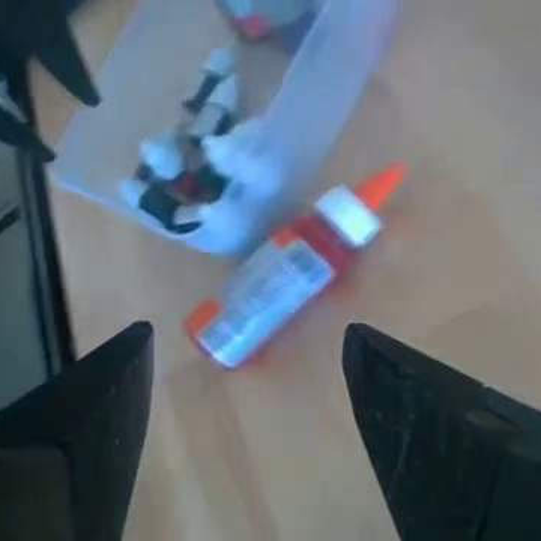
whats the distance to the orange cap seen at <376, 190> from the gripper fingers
12.7 centimeters
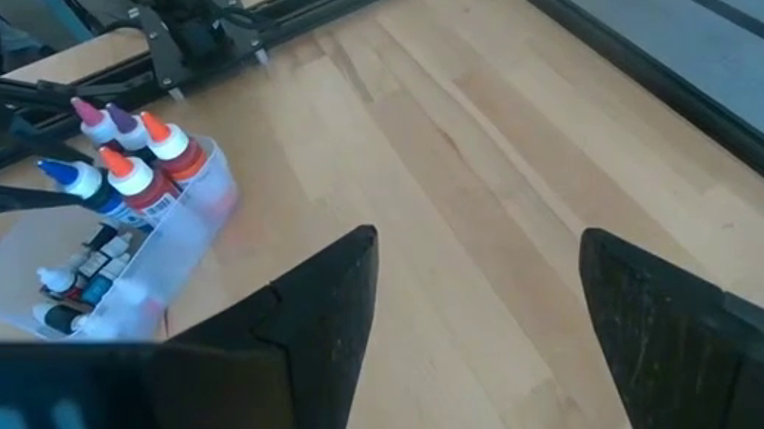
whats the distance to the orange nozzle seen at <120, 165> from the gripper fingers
35.0 centimeters
